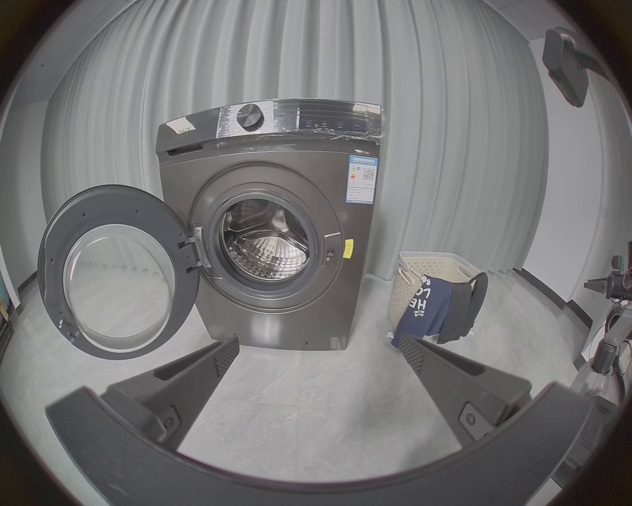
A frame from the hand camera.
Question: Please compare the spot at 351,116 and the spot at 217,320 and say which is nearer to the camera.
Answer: the spot at 351,116

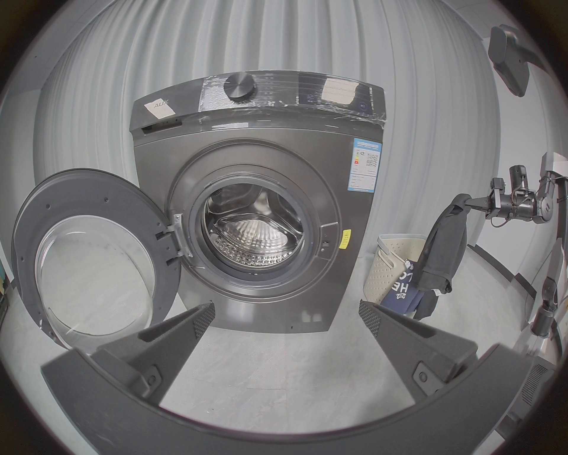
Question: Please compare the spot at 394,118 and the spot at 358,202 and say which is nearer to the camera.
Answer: the spot at 358,202

